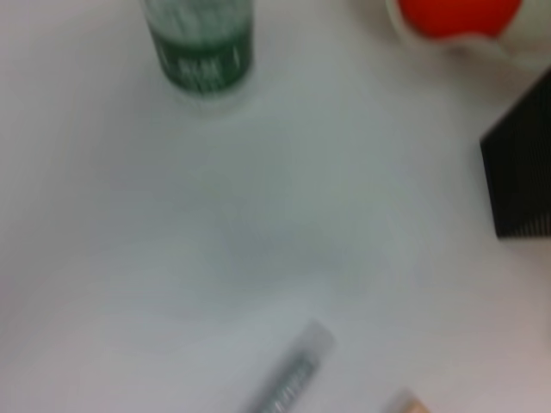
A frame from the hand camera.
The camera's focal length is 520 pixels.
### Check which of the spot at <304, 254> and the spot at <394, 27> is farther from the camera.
spot at <394, 27>

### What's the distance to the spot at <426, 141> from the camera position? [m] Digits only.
0.356

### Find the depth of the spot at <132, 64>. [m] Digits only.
0.371

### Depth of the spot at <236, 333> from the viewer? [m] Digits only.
0.307

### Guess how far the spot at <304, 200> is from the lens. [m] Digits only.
0.337

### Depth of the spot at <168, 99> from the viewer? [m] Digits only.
0.361

